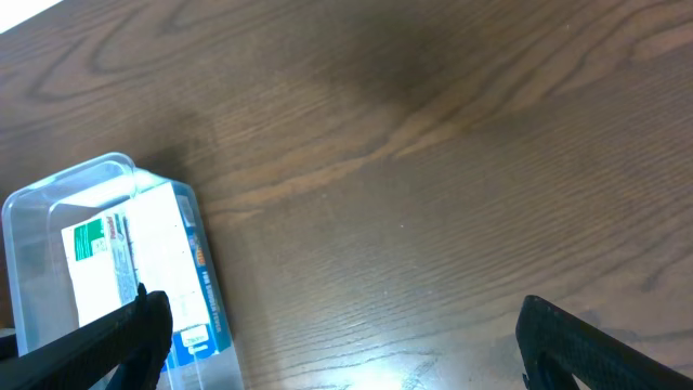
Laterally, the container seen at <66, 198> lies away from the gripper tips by 26cm to the left.
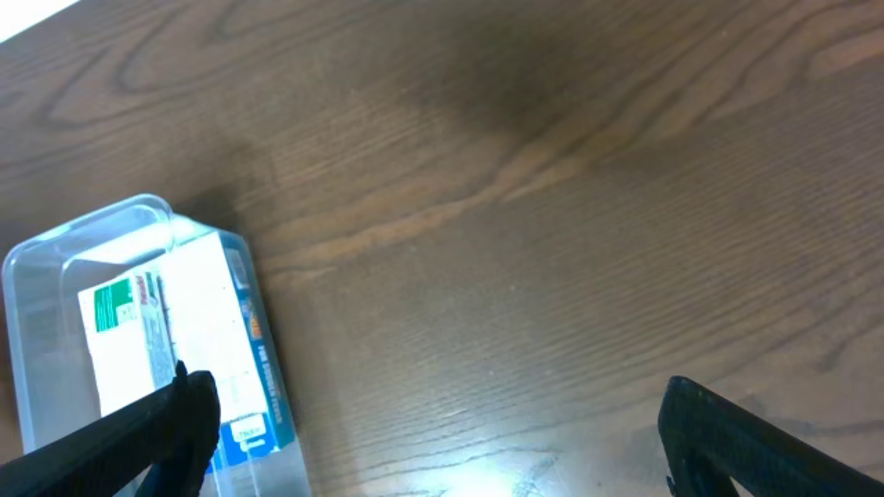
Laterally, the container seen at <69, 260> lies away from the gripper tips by 27cm to the left.
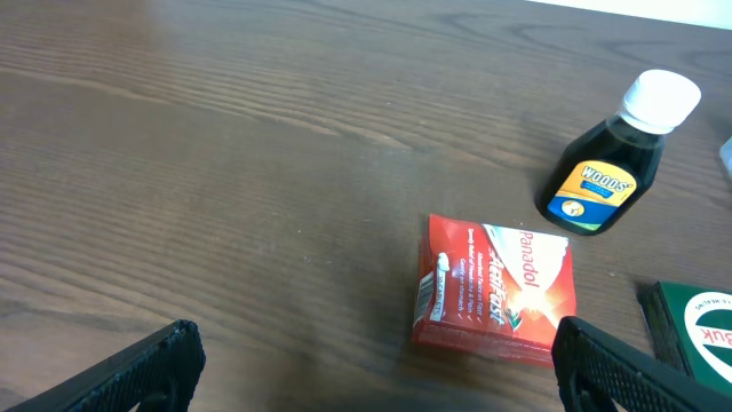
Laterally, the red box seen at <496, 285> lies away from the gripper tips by 7cm to the right.
